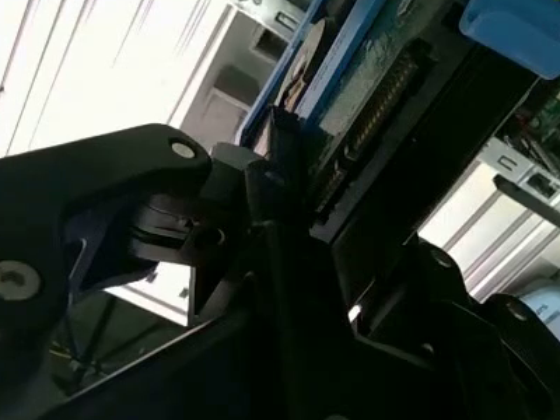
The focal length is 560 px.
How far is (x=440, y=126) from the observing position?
10.8 cm

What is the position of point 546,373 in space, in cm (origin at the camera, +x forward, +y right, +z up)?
(10.4, 5.1, -3.1)

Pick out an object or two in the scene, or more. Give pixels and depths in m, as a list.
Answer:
- disk [368,98]: 0.114 m

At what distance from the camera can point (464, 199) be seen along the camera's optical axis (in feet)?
1.742

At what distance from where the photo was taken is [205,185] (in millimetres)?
112

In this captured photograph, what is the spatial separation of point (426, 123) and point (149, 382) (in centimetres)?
7.1

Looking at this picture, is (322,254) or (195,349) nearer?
(195,349)

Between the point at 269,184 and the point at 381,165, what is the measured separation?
0.024 m

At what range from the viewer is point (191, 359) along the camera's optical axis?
0.243 feet

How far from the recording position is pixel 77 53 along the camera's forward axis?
0.476 meters

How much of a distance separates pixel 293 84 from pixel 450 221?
0.405 metres

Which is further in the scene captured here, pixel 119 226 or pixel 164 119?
pixel 164 119

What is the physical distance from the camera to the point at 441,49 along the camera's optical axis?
0.339 ft

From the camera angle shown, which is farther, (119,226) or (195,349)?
(119,226)

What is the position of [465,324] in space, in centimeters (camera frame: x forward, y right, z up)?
(9.7, 3.3, -2.0)

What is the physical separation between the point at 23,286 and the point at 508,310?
0.095 meters

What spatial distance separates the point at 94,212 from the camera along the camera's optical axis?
91mm

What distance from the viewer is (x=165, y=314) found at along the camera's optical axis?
0.634 meters
